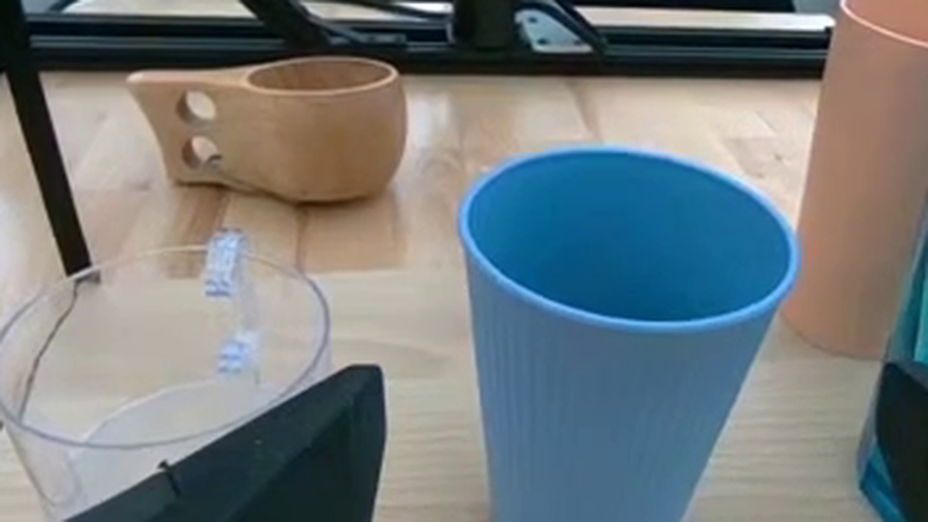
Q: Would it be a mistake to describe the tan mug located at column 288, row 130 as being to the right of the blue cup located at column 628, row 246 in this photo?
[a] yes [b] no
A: a
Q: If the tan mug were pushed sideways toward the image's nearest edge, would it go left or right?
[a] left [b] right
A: a
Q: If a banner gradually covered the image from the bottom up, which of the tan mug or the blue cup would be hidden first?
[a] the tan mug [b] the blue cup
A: b
